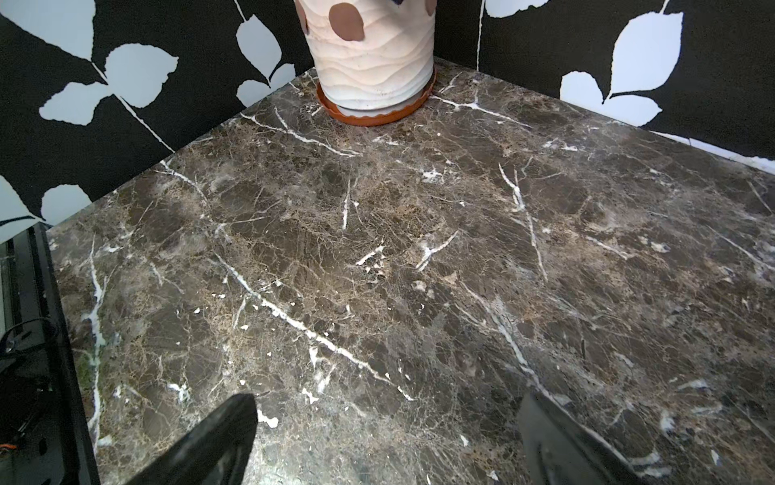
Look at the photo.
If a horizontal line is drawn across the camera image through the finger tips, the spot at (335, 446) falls below it.
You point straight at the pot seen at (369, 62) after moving 2 centimetres left and 13 centimetres up.
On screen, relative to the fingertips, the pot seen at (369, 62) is higher.
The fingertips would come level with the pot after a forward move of 37 centimetres.
